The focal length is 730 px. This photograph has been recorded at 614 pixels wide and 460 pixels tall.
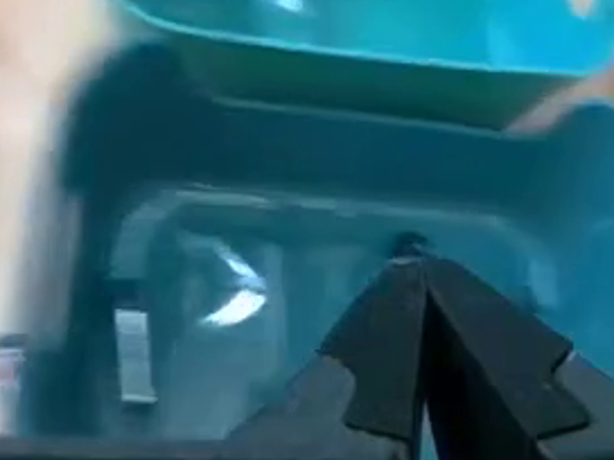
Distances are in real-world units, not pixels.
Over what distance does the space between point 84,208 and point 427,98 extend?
0.124 metres

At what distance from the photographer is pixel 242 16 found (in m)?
0.331

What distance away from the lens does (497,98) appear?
26.1cm

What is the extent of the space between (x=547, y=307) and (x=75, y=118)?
0.197 metres

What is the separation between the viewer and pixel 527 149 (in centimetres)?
28.1

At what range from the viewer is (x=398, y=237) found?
301 millimetres

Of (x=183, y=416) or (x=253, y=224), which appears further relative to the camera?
(x=253, y=224)

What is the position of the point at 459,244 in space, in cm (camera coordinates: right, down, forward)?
(6.5, 0.6, 30.6)

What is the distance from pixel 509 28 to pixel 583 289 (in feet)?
0.456

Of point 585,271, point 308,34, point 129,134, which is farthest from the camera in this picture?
point 308,34

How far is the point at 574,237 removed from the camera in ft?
0.951

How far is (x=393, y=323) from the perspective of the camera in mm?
82

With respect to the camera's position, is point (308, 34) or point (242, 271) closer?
point (242, 271)

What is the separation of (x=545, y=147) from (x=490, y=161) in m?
0.022

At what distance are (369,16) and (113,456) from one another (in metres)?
0.332

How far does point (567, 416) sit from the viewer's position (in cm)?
6.2

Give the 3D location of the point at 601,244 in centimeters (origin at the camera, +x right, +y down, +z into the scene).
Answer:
(11.4, 0.6, 27.7)

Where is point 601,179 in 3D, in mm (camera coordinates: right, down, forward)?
(112, -19, 270)

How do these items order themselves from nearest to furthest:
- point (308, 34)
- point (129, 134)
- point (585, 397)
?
point (585, 397)
point (129, 134)
point (308, 34)

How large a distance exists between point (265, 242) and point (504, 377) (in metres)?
0.224

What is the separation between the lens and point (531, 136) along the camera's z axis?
0.277m

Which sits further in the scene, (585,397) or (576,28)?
(576,28)

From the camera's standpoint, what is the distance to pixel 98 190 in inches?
10.12
